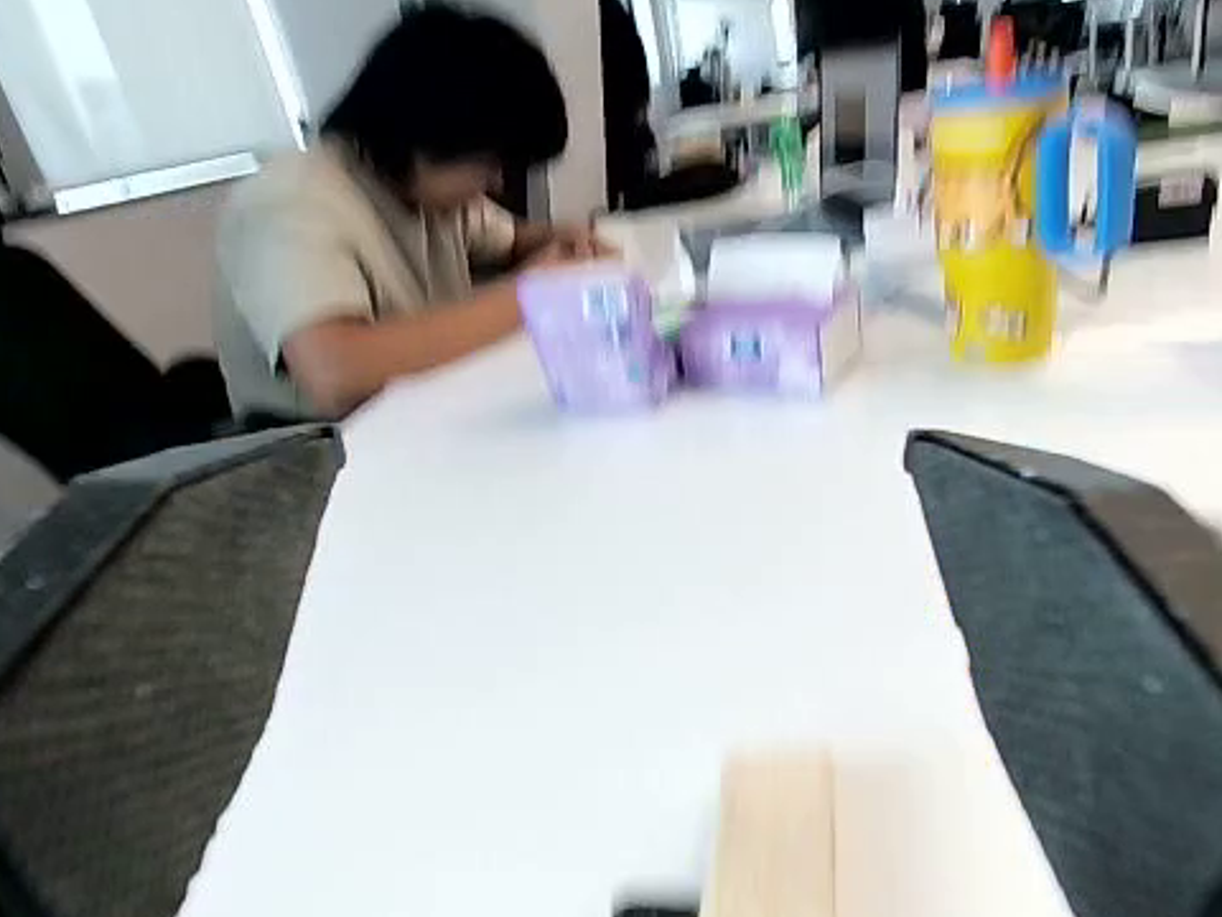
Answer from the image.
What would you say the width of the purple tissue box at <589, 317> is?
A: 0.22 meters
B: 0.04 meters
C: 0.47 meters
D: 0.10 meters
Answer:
D: 0.10 meters
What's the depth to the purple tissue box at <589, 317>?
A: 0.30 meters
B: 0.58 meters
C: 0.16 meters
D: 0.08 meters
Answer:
B: 0.58 meters
